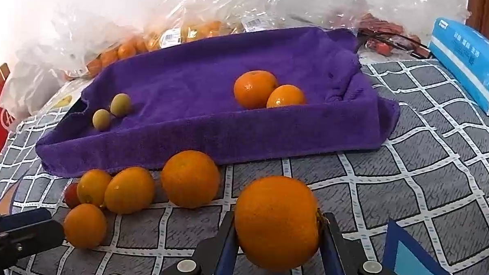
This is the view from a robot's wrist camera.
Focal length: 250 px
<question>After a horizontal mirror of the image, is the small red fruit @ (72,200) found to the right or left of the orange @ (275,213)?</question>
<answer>right</answer>
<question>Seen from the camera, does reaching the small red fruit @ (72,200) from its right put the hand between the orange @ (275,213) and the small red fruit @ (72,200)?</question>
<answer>yes</answer>
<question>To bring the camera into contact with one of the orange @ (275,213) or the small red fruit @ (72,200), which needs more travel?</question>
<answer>the small red fruit</answer>
